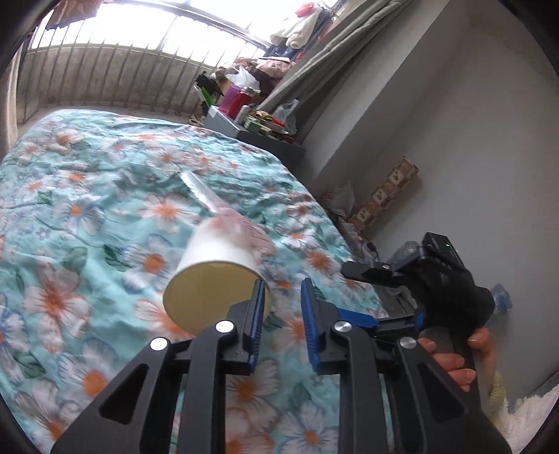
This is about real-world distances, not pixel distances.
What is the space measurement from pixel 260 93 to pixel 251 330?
1690 millimetres

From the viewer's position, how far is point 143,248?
0.17m

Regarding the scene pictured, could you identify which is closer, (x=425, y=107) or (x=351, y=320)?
(x=351, y=320)

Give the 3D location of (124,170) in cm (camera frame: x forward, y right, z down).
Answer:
(20.4, -18.9, -7.9)

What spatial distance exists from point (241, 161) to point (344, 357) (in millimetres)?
364

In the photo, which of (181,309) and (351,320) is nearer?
(181,309)

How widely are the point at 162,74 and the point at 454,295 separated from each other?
90.28 inches

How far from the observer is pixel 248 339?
0.07 metres

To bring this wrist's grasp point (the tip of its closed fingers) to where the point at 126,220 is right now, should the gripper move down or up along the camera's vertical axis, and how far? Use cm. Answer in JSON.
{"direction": "up", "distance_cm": 4.9}

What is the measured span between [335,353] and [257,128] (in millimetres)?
1075

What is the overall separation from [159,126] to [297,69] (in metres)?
1.22

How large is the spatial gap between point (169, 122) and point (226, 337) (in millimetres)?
423

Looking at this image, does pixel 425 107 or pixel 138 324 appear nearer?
pixel 138 324

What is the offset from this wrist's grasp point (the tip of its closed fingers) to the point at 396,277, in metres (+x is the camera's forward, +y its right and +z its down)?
(0.029, 0.098, 0.000)

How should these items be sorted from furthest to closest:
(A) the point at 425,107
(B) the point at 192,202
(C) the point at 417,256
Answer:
(A) the point at 425,107
(B) the point at 192,202
(C) the point at 417,256

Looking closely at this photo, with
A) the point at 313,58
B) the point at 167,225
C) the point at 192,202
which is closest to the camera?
the point at 167,225

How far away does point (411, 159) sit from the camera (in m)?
1.44

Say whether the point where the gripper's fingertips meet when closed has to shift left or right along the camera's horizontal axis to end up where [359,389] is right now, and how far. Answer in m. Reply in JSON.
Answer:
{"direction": "right", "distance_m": 0.023}

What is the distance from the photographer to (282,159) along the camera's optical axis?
125.1 centimetres

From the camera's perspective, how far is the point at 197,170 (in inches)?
10.82

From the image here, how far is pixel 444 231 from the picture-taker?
1320 millimetres

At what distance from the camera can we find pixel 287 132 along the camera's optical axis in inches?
46.09

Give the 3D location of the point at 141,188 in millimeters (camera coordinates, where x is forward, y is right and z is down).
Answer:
(210, -162, -55)

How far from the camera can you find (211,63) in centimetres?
149.8

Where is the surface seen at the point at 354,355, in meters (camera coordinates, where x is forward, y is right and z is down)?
(0.061, 0.025, 0.040)

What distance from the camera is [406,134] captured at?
1.43m

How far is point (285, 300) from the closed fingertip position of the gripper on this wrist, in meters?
0.10
